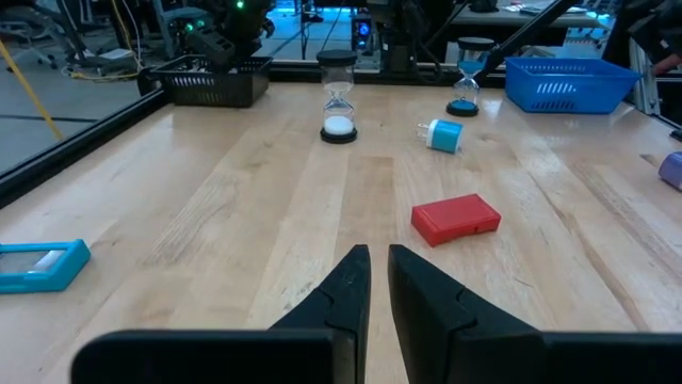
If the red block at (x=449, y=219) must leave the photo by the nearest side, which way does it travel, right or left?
right
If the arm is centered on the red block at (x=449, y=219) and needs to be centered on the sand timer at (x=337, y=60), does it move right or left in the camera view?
left
